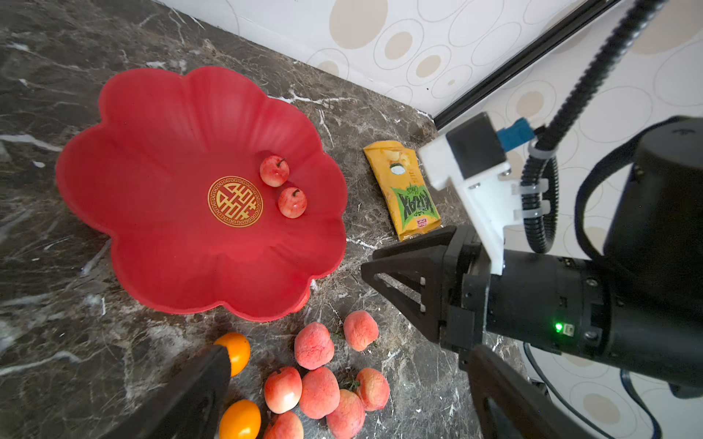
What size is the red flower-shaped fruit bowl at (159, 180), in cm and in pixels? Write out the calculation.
True span ≈ 24.0 cm
Edge pixels: (140, 302), (271, 98)
Span in pixels = √((271 - 140)² + (302 - 98)²) = 242 px
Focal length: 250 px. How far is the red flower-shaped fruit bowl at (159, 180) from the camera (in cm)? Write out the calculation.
Distance = focal length · true span / span in pixels = 250 · 24.0 / 242 = 24.8 cm
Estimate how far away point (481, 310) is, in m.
0.140
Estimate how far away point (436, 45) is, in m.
0.525
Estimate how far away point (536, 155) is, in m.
0.146
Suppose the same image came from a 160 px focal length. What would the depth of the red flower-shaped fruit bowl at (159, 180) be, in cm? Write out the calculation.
Distance = focal length · true span / span in pixels = 160 · 24.0 / 242 = 15.9 cm
